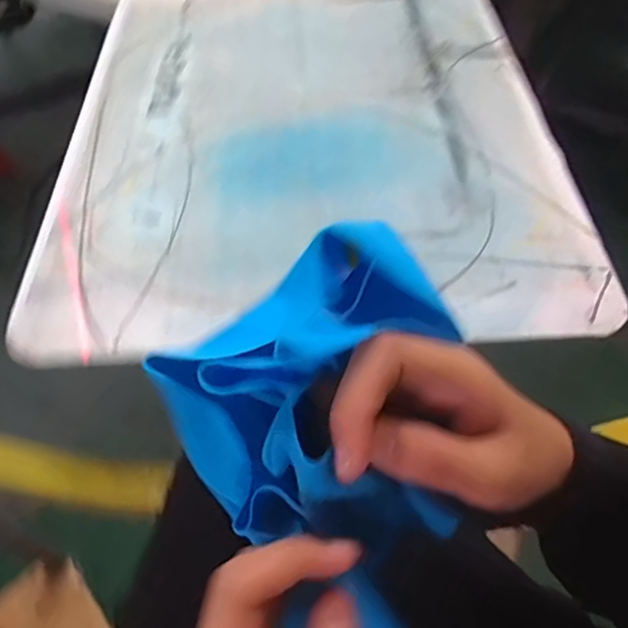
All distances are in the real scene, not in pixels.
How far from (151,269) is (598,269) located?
0.451 metres

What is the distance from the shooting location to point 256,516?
239 mm

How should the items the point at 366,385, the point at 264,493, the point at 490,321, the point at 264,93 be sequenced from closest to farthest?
1. the point at 366,385
2. the point at 264,493
3. the point at 490,321
4. the point at 264,93

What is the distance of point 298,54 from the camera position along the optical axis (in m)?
0.797

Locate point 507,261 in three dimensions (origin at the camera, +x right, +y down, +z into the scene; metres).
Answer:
(0.196, -0.054, 0.576)

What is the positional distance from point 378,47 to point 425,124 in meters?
0.178

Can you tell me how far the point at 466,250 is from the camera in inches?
22.93

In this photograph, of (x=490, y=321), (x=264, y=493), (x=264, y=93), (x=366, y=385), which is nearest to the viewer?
(x=366, y=385)

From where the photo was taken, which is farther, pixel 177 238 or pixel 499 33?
pixel 499 33

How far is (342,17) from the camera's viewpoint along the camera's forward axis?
837 millimetres

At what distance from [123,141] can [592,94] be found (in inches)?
56.00

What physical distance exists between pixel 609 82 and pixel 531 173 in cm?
117.6

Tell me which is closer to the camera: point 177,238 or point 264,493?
point 264,493

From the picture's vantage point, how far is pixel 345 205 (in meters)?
0.626

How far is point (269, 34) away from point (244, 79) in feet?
0.373

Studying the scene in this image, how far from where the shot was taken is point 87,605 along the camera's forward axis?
3.547 ft

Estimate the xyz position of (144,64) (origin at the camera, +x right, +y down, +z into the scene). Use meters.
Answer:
(-0.245, -0.360, 0.769)

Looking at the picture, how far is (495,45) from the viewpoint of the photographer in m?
0.792

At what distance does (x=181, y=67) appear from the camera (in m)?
0.770

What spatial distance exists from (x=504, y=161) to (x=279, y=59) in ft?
1.206

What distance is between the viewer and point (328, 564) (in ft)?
0.656

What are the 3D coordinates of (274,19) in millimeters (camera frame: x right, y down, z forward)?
(-63, -465, 846)
